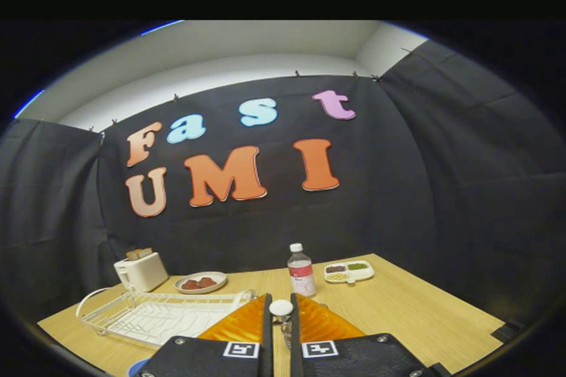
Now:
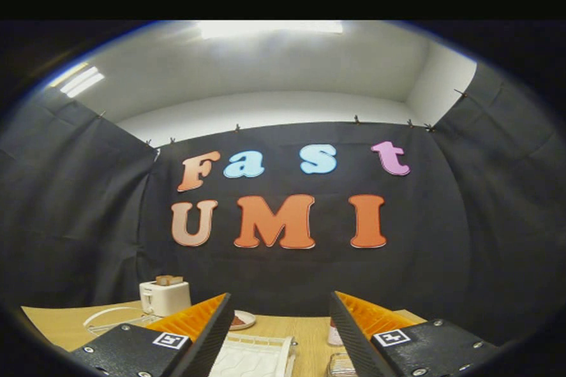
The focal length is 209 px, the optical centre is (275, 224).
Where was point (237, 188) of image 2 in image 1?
[182, 151]
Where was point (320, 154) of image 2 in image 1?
[260, 107]
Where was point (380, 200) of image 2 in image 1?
[326, 143]
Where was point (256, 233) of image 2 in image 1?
[208, 190]
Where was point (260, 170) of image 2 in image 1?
[202, 130]
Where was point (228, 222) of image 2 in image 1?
[179, 185]
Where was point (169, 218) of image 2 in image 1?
[126, 194]
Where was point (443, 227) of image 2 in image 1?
[397, 165]
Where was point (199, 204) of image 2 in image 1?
[149, 174]
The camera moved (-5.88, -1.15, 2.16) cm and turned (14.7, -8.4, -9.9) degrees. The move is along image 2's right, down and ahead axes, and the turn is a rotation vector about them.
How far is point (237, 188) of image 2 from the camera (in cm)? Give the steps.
Match in image 1: (182, 151)
Lens distortion: too large to triangulate
Depth by eye ≈ 88.8 cm
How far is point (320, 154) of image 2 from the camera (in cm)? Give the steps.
Match in image 1: (260, 107)
Lens distortion: too large to triangulate
Depth by eye ≈ 85.2 cm
